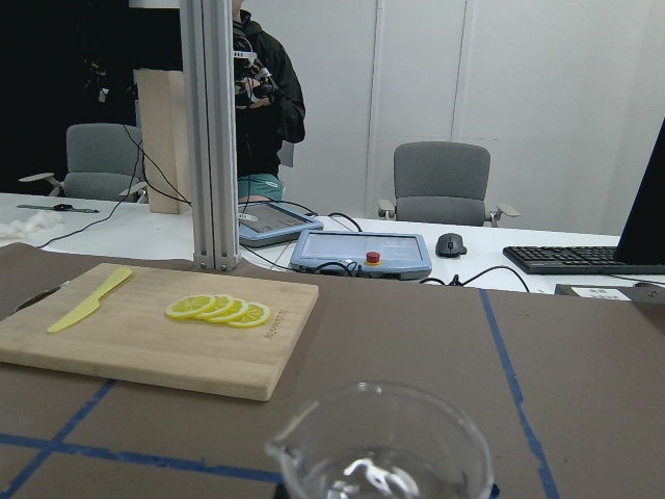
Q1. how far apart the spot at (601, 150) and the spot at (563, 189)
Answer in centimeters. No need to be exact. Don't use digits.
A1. Twenty-six centimetres.

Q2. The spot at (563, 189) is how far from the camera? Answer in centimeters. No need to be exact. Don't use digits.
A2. Two hundred fifty-three centimetres.

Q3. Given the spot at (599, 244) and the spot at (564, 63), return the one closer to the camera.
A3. The spot at (599, 244).

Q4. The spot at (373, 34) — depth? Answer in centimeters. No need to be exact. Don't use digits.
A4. Two hundred thirty-nine centimetres.

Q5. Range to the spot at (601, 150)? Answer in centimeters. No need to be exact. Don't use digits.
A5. Two hundred forty-five centimetres.

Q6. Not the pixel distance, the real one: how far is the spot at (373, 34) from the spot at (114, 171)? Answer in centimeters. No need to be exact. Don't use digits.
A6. One hundred forty-nine centimetres.

